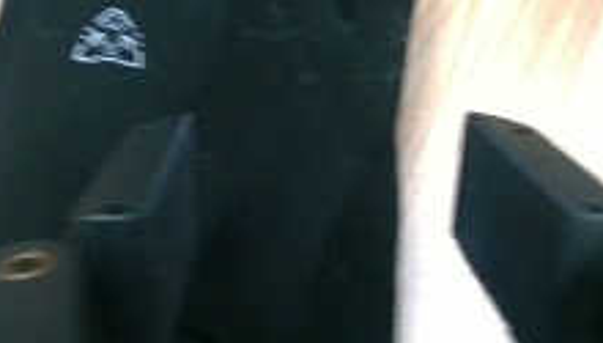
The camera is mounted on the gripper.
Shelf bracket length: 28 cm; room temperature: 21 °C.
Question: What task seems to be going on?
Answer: Unclear; perhaps handling the dark item

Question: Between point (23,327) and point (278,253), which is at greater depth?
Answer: point (278,253)

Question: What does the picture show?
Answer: Dark gripper jaws are over a black surface with a pale emblem, beside a bright wood-toned surface.

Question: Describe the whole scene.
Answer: A blurry close-up shows two dark gripper jaws, one on each side of the view. Between and behind them is a dark, flat, black-looking surface with a small pale printed emblem near the top left. To the right is a light, wood-like surface, brightly lit in places.

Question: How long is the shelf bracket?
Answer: 28 cm

